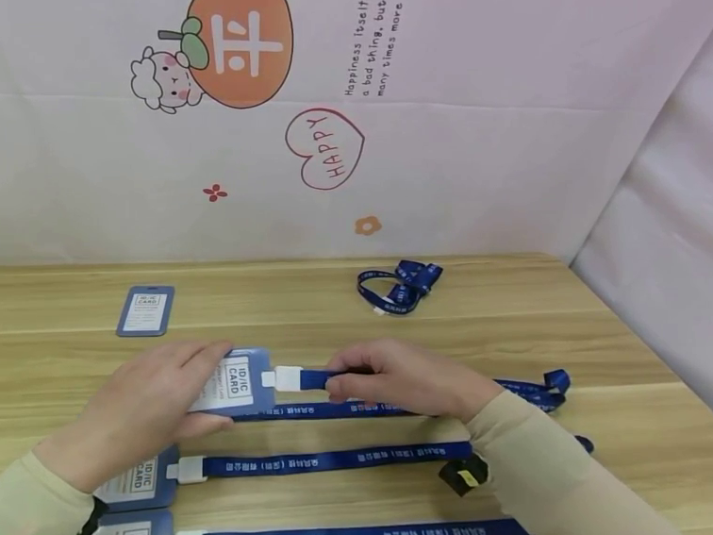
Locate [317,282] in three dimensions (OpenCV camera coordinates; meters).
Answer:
(-0.063, 0.027, 0.715)

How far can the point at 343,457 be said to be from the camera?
0.495m

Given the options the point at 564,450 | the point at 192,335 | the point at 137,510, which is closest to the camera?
the point at 564,450

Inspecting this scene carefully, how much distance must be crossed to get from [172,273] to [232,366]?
0.335 metres

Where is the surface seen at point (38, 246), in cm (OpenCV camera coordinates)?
(-49.2, -3.6, 62.1)

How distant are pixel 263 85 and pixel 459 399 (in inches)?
17.52

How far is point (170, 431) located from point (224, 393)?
72 millimetres

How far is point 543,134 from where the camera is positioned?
2.286ft

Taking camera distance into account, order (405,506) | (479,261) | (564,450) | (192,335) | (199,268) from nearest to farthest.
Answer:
(564,450) < (405,506) < (192,335) < (199,268) < (479,261)

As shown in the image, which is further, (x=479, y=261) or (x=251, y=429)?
(x=479, y=261)

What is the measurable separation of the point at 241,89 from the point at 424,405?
445mm

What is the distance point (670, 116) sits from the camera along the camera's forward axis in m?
0.701

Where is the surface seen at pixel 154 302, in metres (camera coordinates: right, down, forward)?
(-0.300, 0.058, 0.629)

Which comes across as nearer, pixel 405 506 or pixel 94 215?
pixel 405 506

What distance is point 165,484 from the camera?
16.91 inches

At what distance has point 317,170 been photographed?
648mm

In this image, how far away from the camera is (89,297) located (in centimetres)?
61.6

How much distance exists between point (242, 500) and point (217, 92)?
50.7 centimetres

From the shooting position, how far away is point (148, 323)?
59.6 cm

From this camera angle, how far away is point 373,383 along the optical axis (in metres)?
0.422

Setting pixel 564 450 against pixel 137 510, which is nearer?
pixel 564 450

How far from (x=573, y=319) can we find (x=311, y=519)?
0.518m

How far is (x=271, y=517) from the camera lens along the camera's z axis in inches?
16.67
